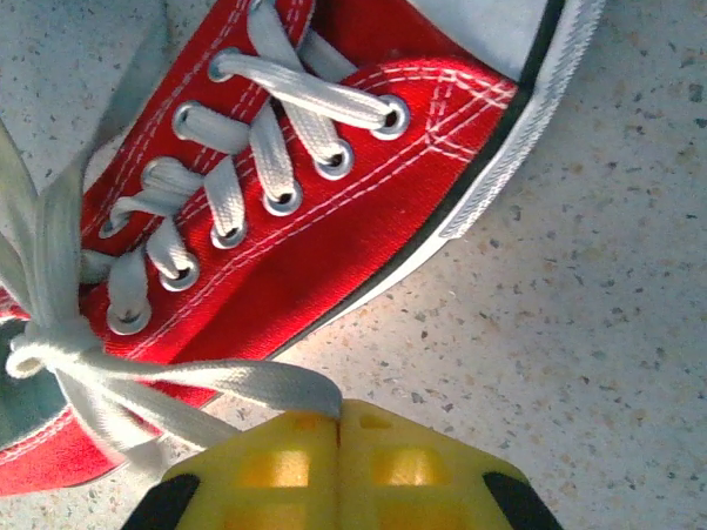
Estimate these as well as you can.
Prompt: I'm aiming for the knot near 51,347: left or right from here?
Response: left

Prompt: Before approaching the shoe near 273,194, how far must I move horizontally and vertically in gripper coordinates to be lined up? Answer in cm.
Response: left 1.6 cm, up 3.5 cm

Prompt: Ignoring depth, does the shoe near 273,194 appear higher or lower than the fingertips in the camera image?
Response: higher

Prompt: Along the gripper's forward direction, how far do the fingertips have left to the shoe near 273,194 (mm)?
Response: 38 mm

